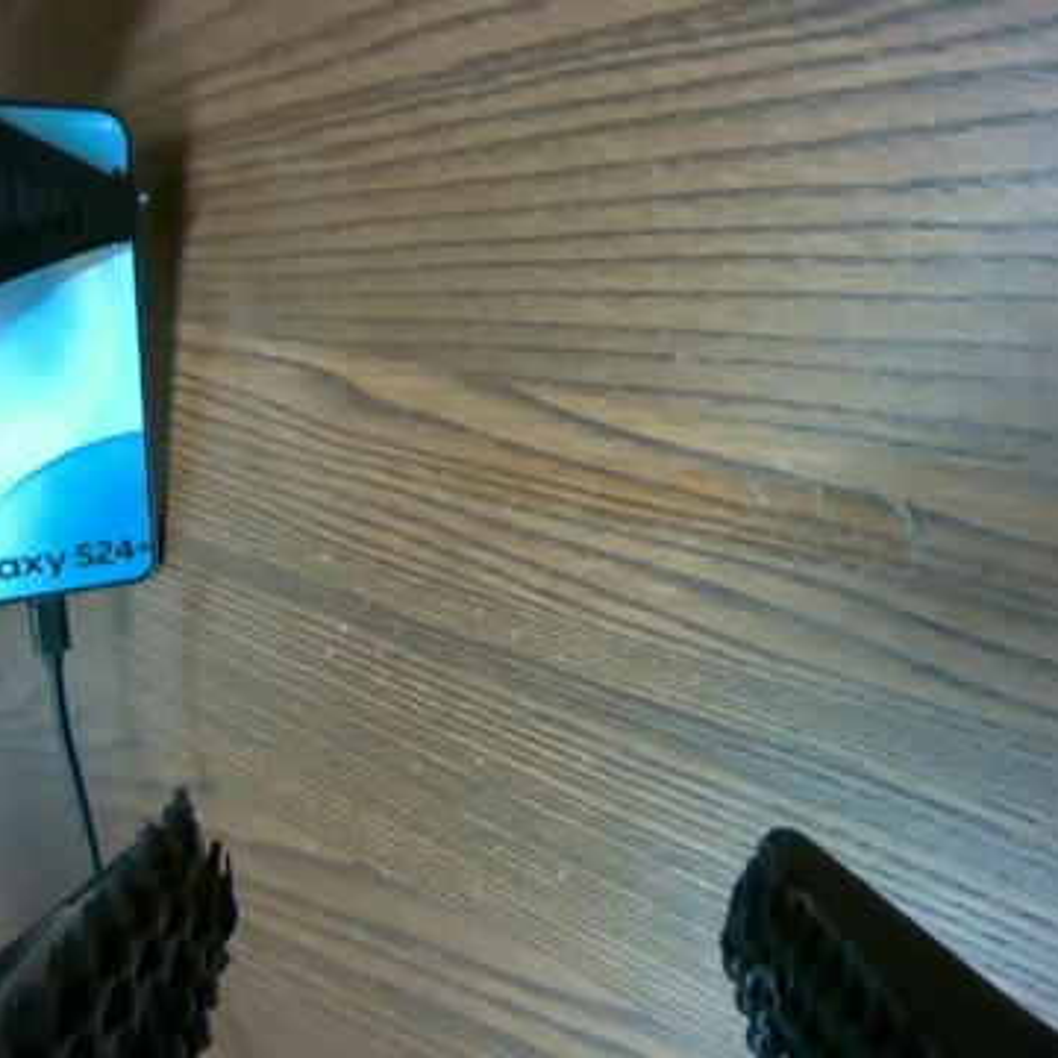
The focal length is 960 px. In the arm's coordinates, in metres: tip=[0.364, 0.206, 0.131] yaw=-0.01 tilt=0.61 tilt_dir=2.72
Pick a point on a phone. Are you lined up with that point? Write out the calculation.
Phone: pixel (13, 371)
Going straight down, the gripper lands at: (844, 581)
Gap right in the picture ~ -0.243 m
Gap up in the picture ~ 0.041 m
Picture right, in the arm's axes = (cos(yaw), sin(yaw)) = (cos(-0.01), sin(-0.01)) = (1.000, -0.010)
Picture up, in the arm's axes = (-sin(yaw), cos(yaw)) = (0.010, 1.000)
Move = gap right * picture right + gap up * picture up = -0.243 * (1.000, -0.010) + 0.041 * (0.010, 1.000) = (-0.243, 0.043) m
New position = tip + move = (0.364, 0.206) + (-0.243, 0.043) = (0.121, 0.249) m
Length of the move = sqrt((-0.243)**2 + 0.043**2) = 0.247 m
Lined up (within 0.02 m)? 0.247 >= 0.02, so no
